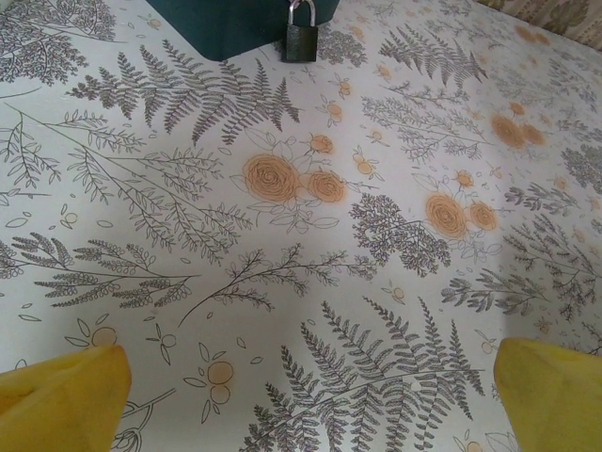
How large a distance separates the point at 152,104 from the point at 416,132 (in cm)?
22.6

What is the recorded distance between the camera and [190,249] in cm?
21.0

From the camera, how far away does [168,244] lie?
0.207 m

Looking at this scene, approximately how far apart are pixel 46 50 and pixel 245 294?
208mm

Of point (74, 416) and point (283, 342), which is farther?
point (283, 342)

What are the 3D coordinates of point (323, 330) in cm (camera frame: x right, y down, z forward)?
(1.1, 6.1, 21.5)

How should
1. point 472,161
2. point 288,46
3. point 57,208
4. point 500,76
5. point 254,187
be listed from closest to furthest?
point 57,208, point 254,187, point 288,46, point 472,161, point 500,76

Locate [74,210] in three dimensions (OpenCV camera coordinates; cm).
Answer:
(-12.4, -0.9, 19.7)

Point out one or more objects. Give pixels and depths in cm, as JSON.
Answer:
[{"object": "padlock", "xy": [301, 39], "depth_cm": 30.6}, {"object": "dark-blue box", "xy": [236, 19], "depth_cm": 26.4}]

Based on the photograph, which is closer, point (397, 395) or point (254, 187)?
point (397, 395)

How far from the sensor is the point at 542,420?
0.251 feet

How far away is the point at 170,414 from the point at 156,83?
213 mm

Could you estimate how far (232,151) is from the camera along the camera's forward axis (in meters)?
0.253

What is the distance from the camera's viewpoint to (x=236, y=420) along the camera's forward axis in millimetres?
178

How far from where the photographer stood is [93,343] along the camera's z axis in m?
0.172

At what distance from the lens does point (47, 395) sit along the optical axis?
0.068 metres

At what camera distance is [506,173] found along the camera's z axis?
35.8 cm
